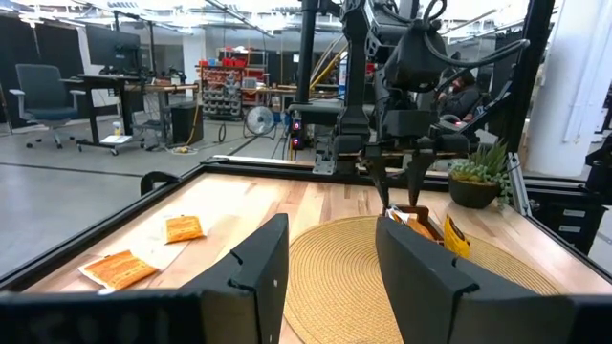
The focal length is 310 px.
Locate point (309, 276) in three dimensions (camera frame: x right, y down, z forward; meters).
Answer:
(0.001, 0.135, 0.411)

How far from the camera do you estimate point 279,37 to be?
4741 mm

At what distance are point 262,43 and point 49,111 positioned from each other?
2886 mm

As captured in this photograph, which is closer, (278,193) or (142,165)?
(278,193)

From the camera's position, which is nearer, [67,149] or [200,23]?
[67,149]

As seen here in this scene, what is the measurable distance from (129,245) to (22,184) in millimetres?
3045

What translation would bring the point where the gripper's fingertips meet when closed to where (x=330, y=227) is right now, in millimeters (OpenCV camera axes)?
(28, 73, 433)

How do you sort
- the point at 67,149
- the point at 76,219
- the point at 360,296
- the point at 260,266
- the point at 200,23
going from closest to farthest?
the point at 260,266 → the point at 360,296 → the point at 76,219 → the point at 67,149 → the point at 200,23

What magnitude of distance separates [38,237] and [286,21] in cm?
407.4

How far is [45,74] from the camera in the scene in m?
3.299

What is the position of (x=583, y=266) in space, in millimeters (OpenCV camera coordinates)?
(420, 139, 467)

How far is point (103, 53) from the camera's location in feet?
11.011

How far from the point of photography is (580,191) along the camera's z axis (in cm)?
73.7

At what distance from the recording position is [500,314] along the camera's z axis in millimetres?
49

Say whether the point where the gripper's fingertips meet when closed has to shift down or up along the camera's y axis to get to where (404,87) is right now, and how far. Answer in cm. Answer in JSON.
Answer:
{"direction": "up", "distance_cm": 13.3}

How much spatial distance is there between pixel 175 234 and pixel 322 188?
0.335 metres

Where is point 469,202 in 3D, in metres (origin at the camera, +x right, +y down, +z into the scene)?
(0.341, 0.057, 0.655)

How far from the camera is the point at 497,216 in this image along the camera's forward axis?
0.617 m

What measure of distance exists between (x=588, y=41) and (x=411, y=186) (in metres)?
3.930

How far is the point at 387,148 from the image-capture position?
43.7 cm

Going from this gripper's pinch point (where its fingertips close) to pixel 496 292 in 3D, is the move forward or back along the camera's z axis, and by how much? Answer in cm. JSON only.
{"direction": "back", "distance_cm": 5.1}

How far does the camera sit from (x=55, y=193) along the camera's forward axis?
2474mm

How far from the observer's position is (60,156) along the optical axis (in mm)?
3329

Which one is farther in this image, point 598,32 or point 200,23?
point 200,23

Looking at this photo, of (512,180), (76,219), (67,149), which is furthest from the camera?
(67,149)

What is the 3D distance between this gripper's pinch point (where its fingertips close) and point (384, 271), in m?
0.023

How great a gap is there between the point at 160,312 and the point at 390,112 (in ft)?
1.337
